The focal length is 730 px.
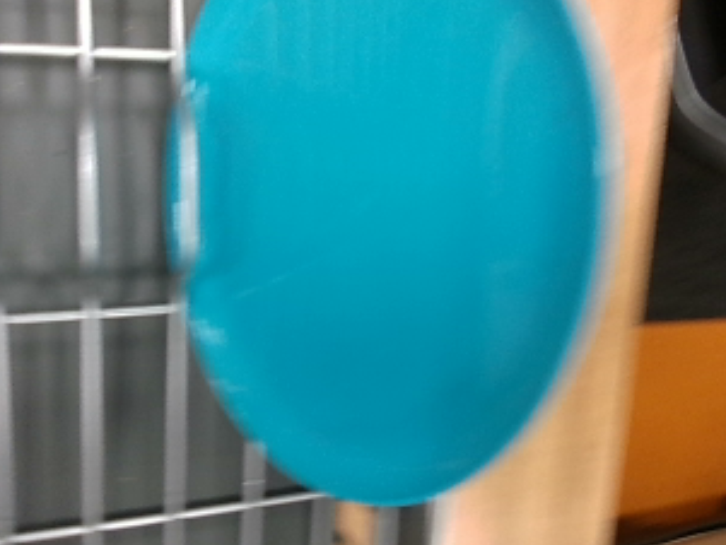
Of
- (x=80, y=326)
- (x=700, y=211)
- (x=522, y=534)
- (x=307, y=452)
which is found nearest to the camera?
(x=307, y=452)

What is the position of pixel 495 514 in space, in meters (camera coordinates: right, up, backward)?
(0.075, -0.137, -0.419)

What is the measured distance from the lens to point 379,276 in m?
0.25

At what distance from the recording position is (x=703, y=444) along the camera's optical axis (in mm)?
1464

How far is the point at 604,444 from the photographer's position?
439 mm

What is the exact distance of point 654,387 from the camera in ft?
4.59

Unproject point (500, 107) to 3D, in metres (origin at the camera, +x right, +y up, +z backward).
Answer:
(0.042, 0.050, -0.225)

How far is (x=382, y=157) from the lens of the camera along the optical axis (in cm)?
24.7

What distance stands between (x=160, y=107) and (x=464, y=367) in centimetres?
15.1

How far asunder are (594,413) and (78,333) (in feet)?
0.95

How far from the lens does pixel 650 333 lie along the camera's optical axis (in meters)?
1.37

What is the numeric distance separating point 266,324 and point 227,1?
0.12 m

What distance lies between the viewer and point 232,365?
0.27 metres

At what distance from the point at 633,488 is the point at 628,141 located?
118.8 centimetres

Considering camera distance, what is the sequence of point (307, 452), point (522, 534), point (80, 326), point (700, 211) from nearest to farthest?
point (307, 452)
point (80, 326)
point (522, 534)
point (700, 211)

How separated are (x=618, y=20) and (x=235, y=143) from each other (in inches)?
8.90

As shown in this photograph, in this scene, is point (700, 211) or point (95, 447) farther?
point (700, 211)

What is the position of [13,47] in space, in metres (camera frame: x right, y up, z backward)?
(-0.122, 0.078, -0.258)

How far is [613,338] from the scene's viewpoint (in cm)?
42.6

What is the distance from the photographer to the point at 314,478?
24.5cm

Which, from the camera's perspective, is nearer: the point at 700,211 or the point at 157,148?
the point at 157,148

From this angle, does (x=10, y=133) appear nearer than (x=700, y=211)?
Yes
